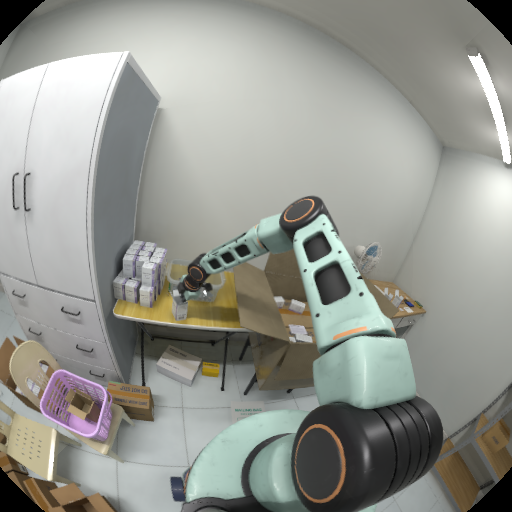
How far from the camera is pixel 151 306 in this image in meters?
0.773

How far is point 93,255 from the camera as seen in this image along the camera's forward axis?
0.494 m

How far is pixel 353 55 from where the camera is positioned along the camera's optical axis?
2.517 ft

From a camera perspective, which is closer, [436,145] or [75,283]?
[75,283]

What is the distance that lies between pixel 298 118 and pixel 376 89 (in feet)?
2.544

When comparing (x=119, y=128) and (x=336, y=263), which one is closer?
(x=336, y=263)

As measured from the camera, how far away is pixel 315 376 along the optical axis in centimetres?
19.2

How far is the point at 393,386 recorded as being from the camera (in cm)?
12.3

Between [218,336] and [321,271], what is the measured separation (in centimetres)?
149.3

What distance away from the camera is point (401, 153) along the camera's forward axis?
121.0cm

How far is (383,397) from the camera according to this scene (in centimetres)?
11.6

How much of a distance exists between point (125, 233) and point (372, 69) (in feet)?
6.436

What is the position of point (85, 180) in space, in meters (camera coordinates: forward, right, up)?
(0.388, -0.478, 0.212)

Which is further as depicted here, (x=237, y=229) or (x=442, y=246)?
(x=442, y=246)

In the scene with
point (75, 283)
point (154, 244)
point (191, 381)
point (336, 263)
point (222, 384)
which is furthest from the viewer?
point (222, 384)

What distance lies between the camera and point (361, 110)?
99.1 centimetres

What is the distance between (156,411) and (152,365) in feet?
1.182

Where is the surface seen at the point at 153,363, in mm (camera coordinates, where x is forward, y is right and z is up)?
(1158, -734, -770)

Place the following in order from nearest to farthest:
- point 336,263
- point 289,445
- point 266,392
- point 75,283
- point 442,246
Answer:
point 289,445 < point 336,263 < point 75,283 < point 266,392 < point 442,246

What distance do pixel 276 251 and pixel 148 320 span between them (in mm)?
606

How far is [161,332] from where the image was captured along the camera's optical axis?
1.402 metres

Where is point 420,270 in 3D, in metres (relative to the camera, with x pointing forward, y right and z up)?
(1.594, 1.722, -0.152)

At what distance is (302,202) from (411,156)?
1.722 metres
